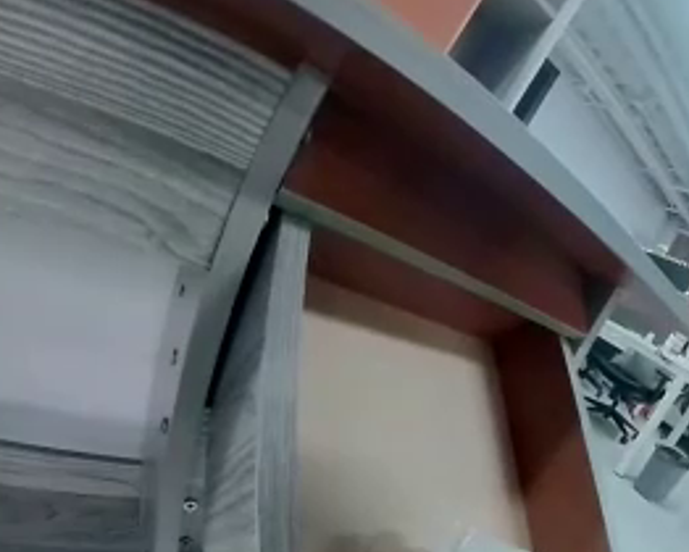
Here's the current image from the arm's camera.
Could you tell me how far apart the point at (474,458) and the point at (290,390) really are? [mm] around 143 mm
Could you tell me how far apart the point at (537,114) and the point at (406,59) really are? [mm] around 4041 mm
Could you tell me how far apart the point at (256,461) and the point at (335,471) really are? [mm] around 73 mm
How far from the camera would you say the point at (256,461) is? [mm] around 101 mm
